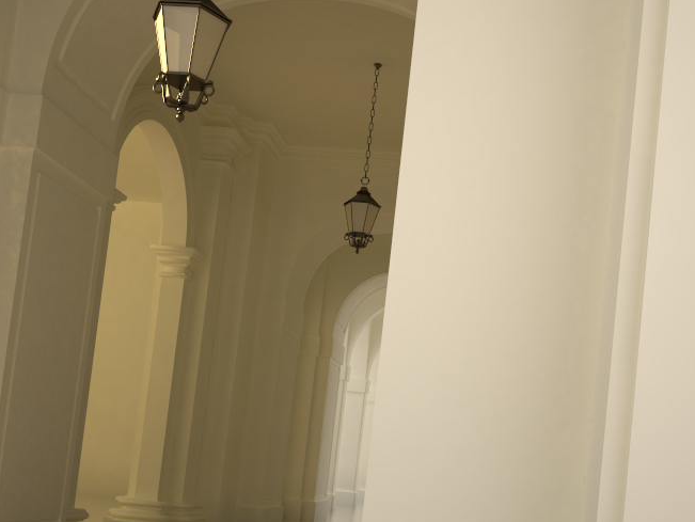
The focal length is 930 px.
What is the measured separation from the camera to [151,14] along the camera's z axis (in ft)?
29.3

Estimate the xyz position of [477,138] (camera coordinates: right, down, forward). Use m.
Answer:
(0.34, -0.32, 2.50)

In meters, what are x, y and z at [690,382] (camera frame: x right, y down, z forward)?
(0.71, 0.25, 1.89)

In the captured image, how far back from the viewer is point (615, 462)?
6.28 ft

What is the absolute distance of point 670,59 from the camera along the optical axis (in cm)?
206

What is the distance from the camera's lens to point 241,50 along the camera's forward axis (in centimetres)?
1299

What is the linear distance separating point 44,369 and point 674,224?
6978 mm

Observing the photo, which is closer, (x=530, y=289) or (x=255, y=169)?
(x=530, y=289)

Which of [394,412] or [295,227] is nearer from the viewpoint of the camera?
[394,412]

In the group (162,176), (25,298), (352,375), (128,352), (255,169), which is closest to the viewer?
(25,298)

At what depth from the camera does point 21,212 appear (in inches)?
303

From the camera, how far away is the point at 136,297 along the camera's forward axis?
21324 mm

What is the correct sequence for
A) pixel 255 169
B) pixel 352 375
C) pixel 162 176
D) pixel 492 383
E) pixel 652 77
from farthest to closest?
1. pixel 352 375
2. pixel 255 169
3. pixel 162 176
4. pixel 492 383
5. pixel 652 77

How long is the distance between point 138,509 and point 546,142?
39.9 ft

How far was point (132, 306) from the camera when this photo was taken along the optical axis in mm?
21284

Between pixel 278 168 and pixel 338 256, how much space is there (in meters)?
4.53

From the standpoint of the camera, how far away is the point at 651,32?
6.93 feet

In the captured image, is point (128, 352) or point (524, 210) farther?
point (128, 352)

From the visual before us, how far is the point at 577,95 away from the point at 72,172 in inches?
260

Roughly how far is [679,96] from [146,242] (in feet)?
66.3

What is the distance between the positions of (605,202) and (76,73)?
269 inches

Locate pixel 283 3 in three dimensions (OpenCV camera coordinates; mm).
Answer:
(-735, -2965, 11573)

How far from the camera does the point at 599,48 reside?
8.22 ft
